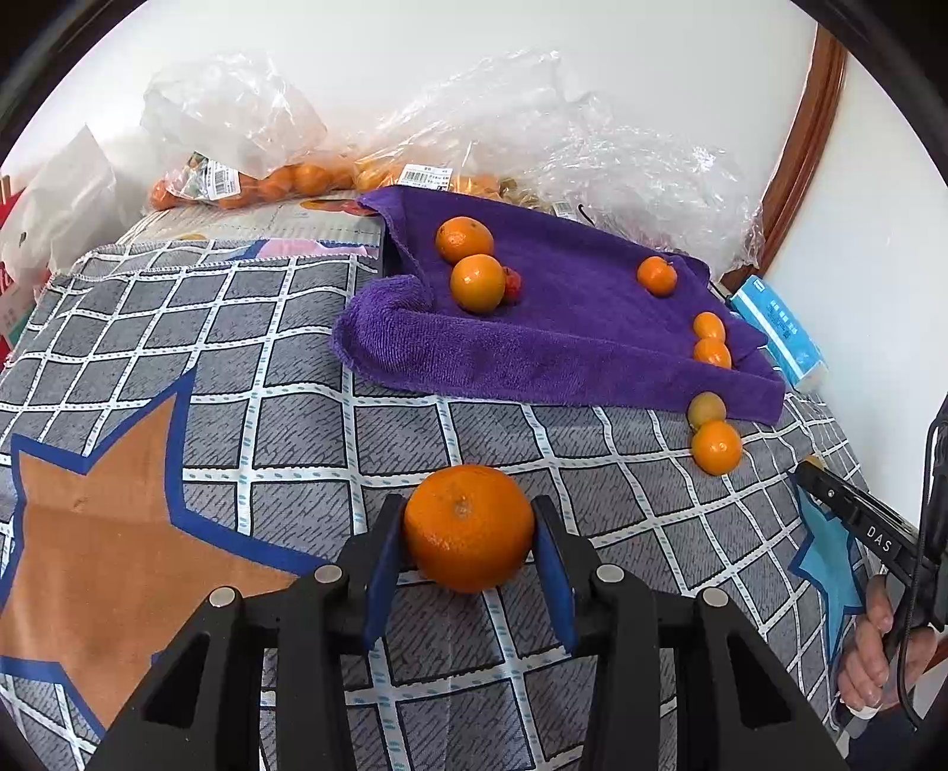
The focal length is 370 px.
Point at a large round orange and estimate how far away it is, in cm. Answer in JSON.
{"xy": [468, 518], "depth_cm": 9.6}
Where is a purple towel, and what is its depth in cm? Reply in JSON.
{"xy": [403, 341], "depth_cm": 14.3}
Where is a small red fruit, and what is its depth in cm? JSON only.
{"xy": [511, 279], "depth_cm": 21.8}
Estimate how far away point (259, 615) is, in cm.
6.2
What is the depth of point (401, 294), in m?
0.144
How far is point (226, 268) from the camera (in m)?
0.191
